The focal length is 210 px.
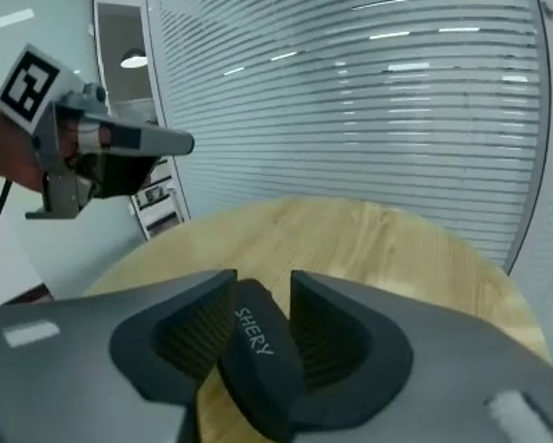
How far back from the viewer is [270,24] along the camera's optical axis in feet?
1.107

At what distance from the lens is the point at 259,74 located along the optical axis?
1.386ft

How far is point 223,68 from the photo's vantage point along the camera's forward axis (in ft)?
1.518

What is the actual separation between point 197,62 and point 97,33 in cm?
136.1

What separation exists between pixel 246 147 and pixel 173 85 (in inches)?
15.79

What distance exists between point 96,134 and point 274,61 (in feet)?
1.384

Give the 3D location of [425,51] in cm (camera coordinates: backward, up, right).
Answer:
(-23.4, 26.4, 25.9)

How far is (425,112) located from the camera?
292mm

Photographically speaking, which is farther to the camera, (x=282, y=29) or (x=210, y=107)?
(x=210, y=107)

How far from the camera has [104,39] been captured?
923mm

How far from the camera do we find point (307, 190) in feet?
1.732

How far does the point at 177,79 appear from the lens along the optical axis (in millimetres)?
573

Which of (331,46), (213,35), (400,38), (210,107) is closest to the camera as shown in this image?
(400,38)

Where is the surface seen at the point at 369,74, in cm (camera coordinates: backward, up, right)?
(-30.7, 26.2, 18.0)

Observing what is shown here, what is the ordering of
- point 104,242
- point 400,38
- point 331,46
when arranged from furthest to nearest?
point 104,242 → point 331,46 → point 400,38

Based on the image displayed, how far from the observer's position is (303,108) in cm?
41.8

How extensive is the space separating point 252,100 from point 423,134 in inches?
15.88

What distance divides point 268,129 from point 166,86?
497 millimetres

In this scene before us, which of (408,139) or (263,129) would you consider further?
(263,129)

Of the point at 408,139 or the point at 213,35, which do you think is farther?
the point at 213,35

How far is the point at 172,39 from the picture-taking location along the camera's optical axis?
1.619 feet

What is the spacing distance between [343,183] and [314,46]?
1.004 ft

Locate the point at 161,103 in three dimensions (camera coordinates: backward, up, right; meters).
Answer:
(-0.677, 0.458, -0.471)
